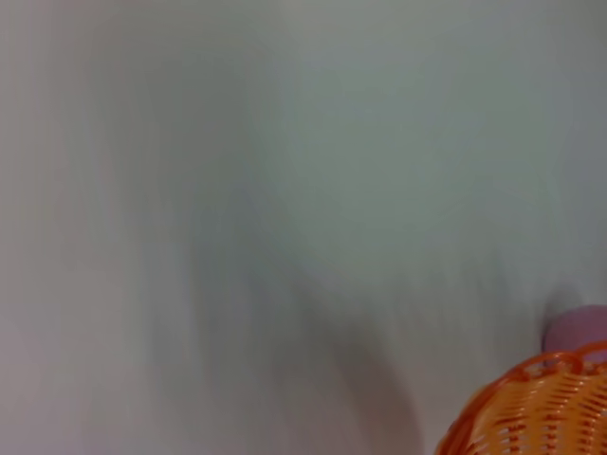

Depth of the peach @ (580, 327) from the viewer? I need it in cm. 35.1
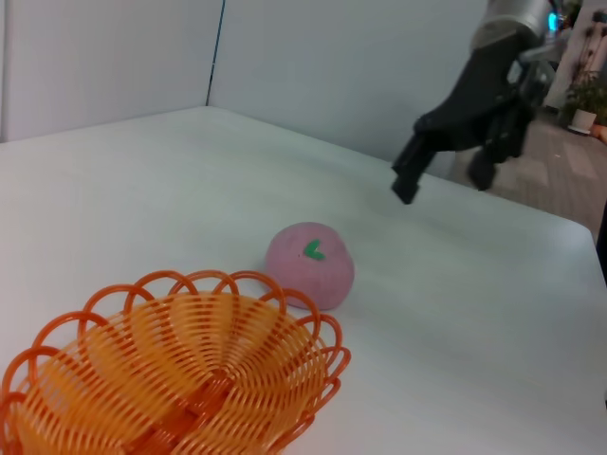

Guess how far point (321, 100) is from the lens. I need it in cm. 84.6
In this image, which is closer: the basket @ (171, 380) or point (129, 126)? basket @ (171, 380)
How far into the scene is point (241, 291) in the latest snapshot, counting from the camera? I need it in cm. 40.2
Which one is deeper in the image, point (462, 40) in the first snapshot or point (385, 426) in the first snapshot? point (462, 40) in the first snapshot
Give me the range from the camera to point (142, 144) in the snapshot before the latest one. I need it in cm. 22.2
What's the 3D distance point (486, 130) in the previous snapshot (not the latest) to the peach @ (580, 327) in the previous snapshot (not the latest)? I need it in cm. 13.9
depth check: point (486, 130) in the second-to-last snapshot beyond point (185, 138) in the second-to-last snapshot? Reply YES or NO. YES
